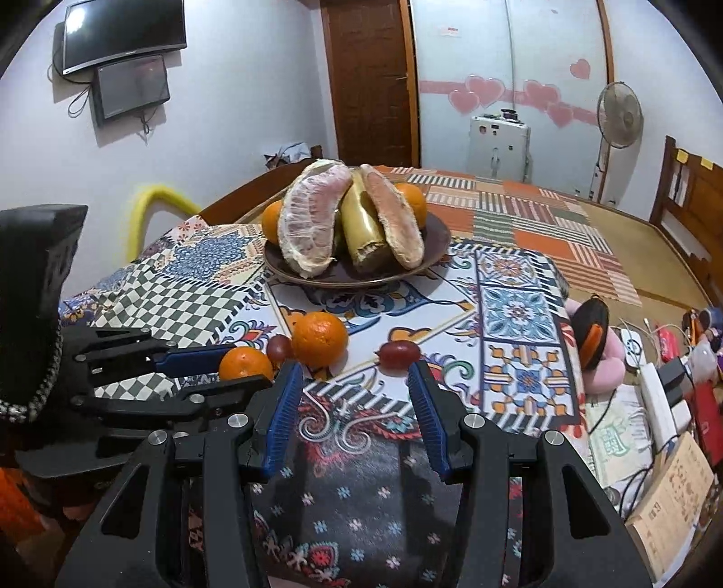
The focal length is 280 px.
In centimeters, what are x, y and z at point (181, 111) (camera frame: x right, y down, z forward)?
(-92.7, -101.6, 103.8)

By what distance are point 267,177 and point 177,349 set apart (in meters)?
1.048

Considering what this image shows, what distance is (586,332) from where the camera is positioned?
10.61 inches

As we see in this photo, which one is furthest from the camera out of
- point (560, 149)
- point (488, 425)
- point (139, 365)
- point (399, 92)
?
point (399, 92)

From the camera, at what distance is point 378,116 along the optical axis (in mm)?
2275

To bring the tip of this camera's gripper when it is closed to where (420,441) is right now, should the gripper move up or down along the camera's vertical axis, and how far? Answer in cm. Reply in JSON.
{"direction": "down", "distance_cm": 4.2}

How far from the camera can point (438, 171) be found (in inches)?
46.18

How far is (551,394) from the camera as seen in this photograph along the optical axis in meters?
0.144

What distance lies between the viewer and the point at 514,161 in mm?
1316

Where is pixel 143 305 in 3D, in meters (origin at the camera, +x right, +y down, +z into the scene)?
(-0.251, 0.006, 0.266)

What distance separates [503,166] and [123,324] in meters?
1.834

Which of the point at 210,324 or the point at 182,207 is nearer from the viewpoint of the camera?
the point at 210,324

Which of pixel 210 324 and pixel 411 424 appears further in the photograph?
pixel 210 324

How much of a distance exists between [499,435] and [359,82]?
2941mm

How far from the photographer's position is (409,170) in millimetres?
1205

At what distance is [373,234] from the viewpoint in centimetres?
23.0

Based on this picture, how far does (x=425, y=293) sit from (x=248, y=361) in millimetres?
156

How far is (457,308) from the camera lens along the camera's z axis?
219 mm

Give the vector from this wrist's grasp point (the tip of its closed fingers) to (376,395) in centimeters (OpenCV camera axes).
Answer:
(1.3, 2.2, 3.7)

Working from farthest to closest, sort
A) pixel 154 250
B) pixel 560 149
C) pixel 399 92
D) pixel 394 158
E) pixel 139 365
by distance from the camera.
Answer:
pixel 394 158 > pixel 399 92 > pixel 560 149 > pixel 154 250 > pixel 139 365

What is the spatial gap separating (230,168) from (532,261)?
1794mm

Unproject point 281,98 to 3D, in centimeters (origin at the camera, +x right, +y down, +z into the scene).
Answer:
(-57.9, -162.2, 177.6)

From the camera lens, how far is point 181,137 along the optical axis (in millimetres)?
1109

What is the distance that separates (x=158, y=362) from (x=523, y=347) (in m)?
0.244

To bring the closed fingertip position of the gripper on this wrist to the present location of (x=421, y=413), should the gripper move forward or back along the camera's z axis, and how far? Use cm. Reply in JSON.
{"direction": "back", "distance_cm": 3.9}

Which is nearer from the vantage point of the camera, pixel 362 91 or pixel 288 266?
pixel 288 266

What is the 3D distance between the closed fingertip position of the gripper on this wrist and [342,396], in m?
0.044
